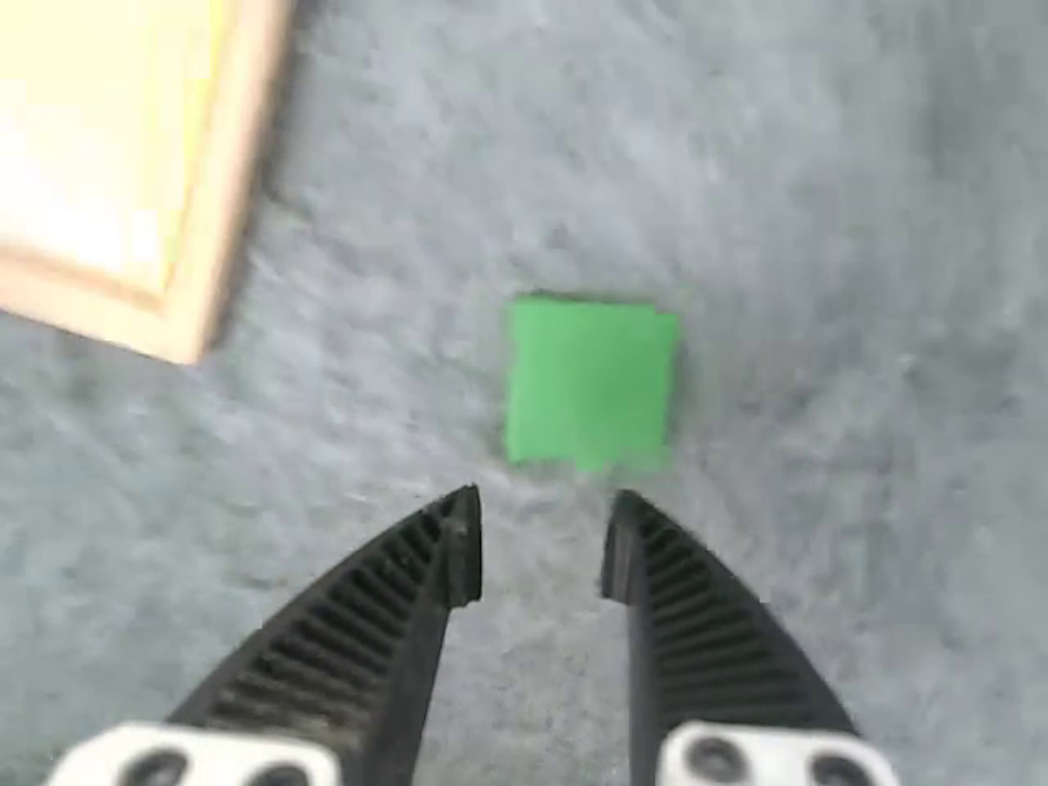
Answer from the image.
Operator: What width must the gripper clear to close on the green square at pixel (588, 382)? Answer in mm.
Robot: 37 mm
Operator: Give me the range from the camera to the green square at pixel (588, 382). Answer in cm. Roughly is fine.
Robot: 17 cm
